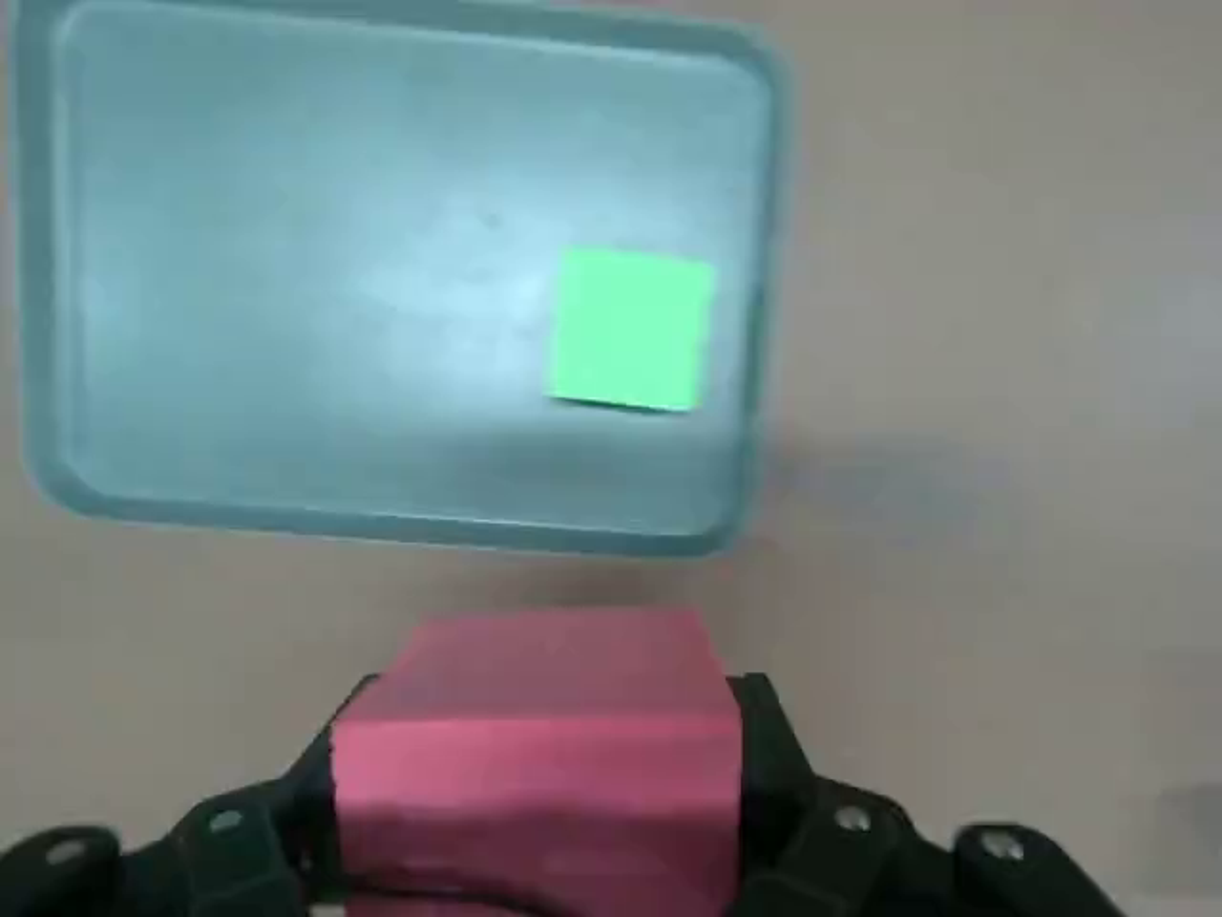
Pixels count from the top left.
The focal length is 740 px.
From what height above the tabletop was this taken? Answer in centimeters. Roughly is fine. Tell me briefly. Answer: The lens's height over the tabletop is 37 cm.
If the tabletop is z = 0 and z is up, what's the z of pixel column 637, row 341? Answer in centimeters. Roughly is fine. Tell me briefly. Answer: Measured up from the tabletop, pixel column 637, row 341 is at 6 cm.
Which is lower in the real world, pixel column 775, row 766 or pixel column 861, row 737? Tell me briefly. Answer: Of pixel column 775, row 766 and pixel column 861, row 737, pixel column 861, row 737 is lower.
